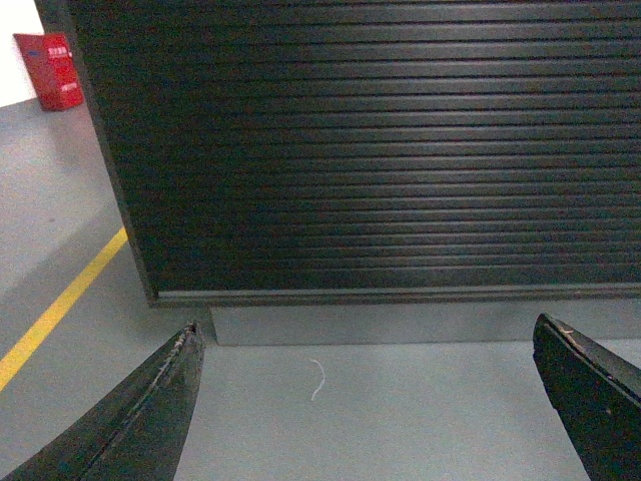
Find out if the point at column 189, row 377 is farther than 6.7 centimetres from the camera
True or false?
True.

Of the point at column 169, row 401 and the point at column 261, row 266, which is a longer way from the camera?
The point at column 261, row 266.

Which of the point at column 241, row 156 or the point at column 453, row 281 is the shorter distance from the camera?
The point at column 241, row 156.

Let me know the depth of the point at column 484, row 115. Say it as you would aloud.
Fifty-nine centimetres.

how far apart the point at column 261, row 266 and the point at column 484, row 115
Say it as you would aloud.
Forty-four centimetres.

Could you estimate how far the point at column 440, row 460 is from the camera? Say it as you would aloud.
Sixty-six centimetres.

